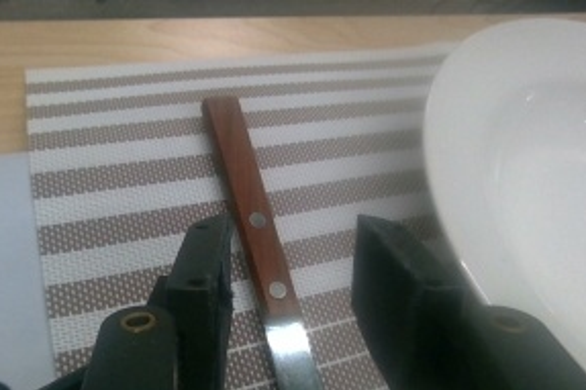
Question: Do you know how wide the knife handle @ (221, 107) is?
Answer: Approximately 0.6 inches.

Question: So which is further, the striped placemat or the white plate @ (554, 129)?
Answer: The white plate.

